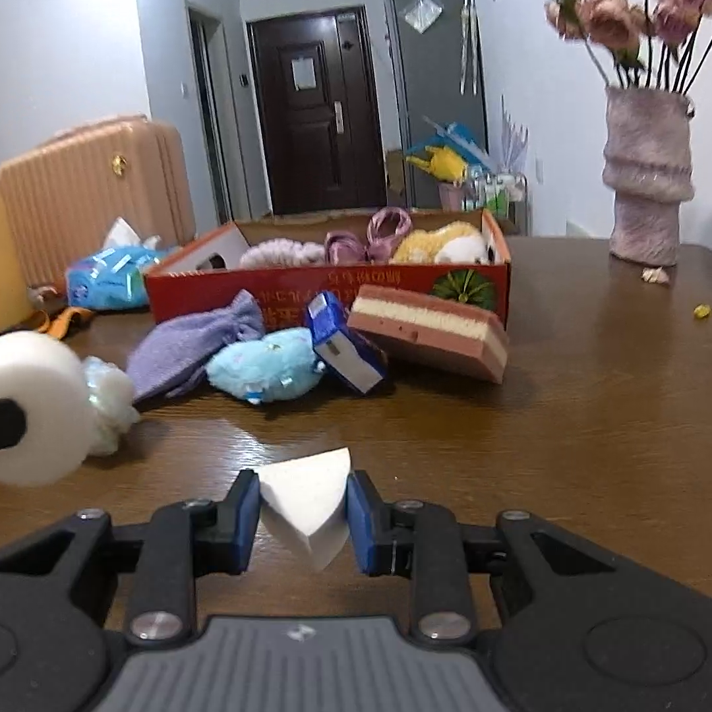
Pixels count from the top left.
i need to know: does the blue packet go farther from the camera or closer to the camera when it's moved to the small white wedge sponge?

closer

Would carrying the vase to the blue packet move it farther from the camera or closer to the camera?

closer

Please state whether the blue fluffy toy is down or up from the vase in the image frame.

down

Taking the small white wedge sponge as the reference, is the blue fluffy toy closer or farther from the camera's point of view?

farther

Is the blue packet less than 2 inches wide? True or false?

true

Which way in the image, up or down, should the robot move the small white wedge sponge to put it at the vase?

up

